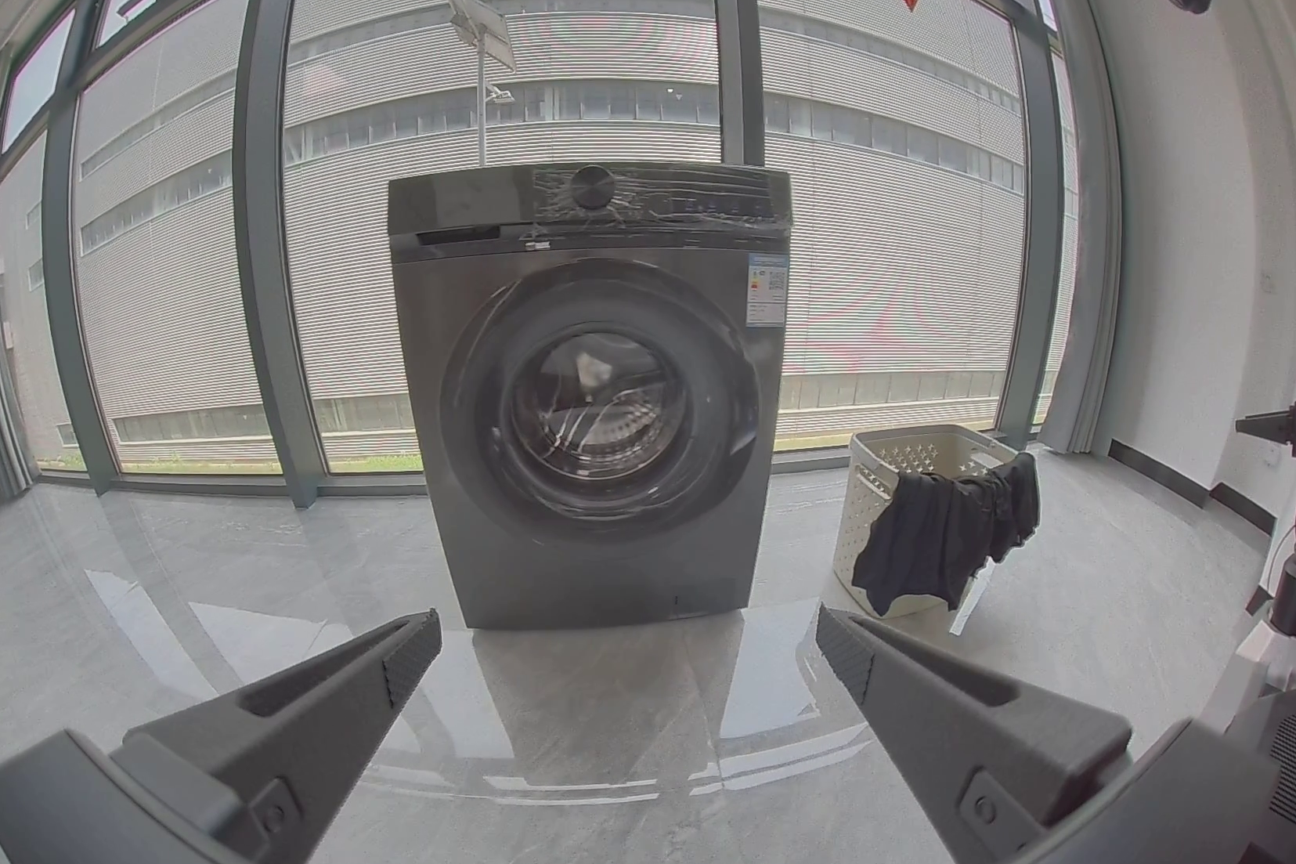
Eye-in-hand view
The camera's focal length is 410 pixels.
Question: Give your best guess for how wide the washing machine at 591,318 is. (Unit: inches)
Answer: 22.6 in

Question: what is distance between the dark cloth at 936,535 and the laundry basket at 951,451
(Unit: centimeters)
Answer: 39.4 cm

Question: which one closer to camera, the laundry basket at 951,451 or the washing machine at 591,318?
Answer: the washing machine

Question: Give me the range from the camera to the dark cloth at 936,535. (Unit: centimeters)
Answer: 58.3 cm

